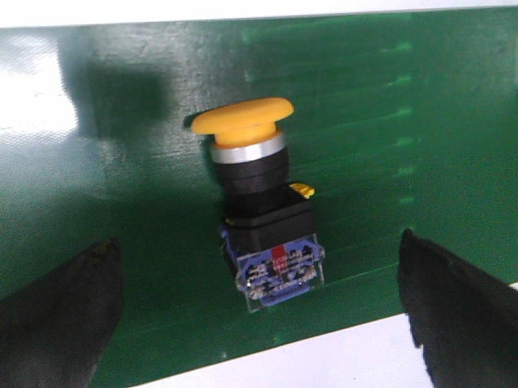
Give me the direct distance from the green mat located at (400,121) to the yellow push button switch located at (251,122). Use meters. The estimated distance from the yellow push button switch located at (251,122) to the green mat located at (400,121) is 0.093m.
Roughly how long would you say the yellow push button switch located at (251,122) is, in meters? Judging from the image, the yellow push button switch located at (251,122) is about 0.041m long.
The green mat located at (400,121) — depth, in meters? From where the picture was taken, the green mat located at (400,121) is about 0.213m away.
